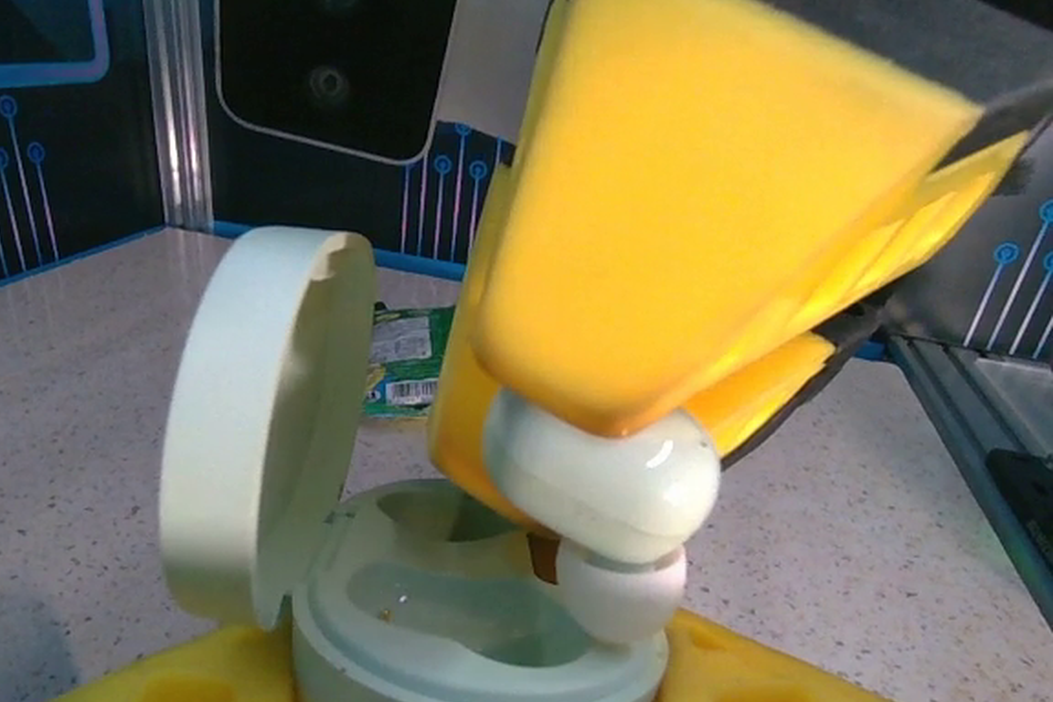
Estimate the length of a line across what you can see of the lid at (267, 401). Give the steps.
True span ~ 3.6 cm
Endpoints: (223, 623), (302, 228)
Span in the image = sqrt((302 - 223)**2 + (623 - 228)**2) = 403 px
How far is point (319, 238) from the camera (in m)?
0.067
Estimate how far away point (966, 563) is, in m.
0.354
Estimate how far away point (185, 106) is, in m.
0.735
